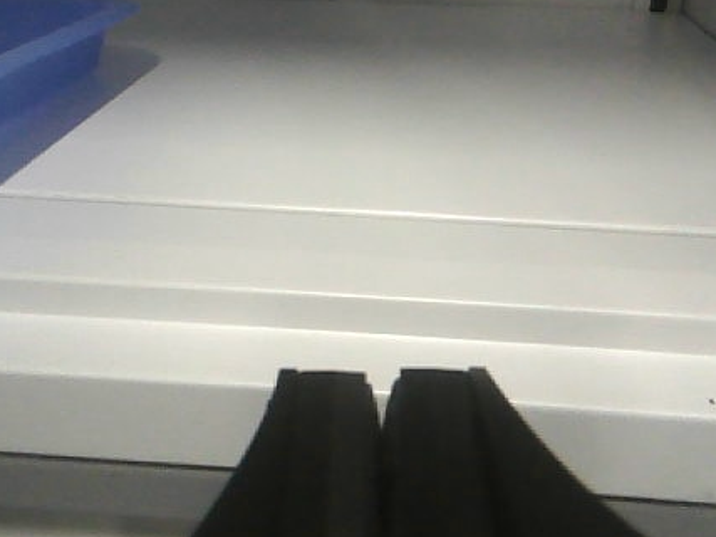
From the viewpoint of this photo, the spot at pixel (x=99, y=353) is 8in away.
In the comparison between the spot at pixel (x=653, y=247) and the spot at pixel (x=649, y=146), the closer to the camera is the spot at pixel (x=653, y=247).
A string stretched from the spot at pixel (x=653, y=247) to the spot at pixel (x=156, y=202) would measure 6in.
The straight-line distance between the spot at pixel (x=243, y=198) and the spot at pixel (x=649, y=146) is 6in.
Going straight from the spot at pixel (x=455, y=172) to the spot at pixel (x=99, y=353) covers 5in.
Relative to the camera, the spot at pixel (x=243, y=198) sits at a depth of 10in.
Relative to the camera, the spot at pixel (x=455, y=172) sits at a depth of 11in.
